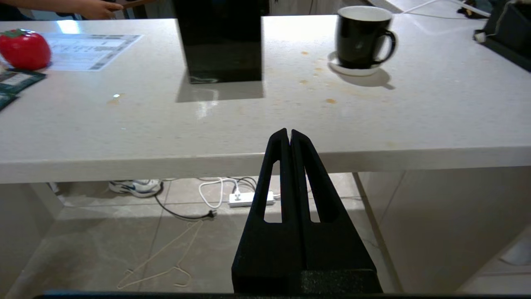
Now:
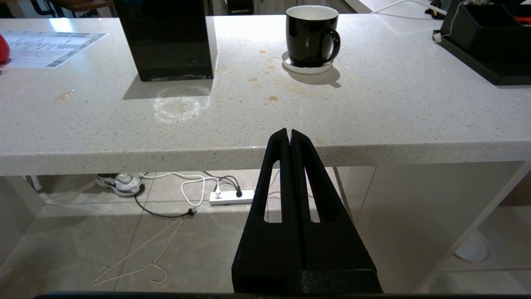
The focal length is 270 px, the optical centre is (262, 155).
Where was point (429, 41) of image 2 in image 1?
[471, 41]
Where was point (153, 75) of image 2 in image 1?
[201, 77]
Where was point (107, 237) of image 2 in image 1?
[127, 240]
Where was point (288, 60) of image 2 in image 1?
[334, 62]
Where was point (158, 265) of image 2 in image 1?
[181, 267]
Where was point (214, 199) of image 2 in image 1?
[233, 201]
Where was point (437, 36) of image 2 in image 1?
[481, 36]
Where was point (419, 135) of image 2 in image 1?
[489, 138]
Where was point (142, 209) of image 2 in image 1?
[162, 210]
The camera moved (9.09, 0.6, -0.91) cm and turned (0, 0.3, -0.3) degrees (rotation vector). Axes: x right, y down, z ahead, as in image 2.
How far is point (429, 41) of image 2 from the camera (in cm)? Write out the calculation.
In image 1: (471, 41)
Lens distortion: too large to triangulate
Estimated depth ≈ 63.0 cm
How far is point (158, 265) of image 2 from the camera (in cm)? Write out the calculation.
In image 1: (181, 267)
Lens distortion: small
Corrected for the turn = (181, 267) rotated by (0, -0.3, 0.3) degrees = (179, 267)
Disparity in x = 179 − 158 = 21 px
Pixels from centre = 179 − 262 = -83 px
Depth = (focal length × move right − pixels from centre × move ahead) / disparity = (270 × 9.09 − (-83) × (-0.91)) / 21 = (2454.3 − 75.53) / 21 = 2378.77 / 21 = 113.3 cm
